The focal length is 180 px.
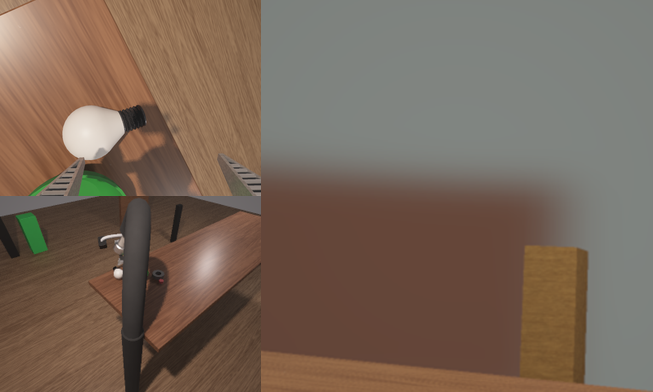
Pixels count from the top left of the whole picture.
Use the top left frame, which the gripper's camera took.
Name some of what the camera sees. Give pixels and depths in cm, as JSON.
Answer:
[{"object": "bulb", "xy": [99, 129], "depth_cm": 16.5}]

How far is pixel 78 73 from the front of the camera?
20.3 centimetres

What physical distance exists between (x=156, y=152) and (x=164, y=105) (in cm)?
96.3

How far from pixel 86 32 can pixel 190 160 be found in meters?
1.339

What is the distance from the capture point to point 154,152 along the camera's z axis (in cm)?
24.9

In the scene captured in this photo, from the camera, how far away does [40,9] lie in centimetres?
18.3

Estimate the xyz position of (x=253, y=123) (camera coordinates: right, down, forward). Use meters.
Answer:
(1.001, 0.208, 1.477)

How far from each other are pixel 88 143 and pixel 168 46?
108.3 cm

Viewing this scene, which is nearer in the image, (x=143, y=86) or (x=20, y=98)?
(x=20, y=98)

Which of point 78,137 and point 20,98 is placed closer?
point 78,137

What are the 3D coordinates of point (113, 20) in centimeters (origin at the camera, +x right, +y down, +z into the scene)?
(-1.9, -8.9, 20.7)

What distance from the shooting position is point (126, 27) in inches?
41.06

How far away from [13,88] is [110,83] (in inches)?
3.97

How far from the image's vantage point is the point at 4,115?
187 mm

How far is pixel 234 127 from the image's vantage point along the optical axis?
55.84 inches

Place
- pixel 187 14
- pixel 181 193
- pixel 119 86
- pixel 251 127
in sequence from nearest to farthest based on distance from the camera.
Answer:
pixel 119 86 < pixel 181 193 < pixel 187 14 < pixel 251 127

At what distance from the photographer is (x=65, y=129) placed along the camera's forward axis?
0.170 m

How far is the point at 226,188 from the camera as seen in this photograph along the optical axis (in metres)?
1.487
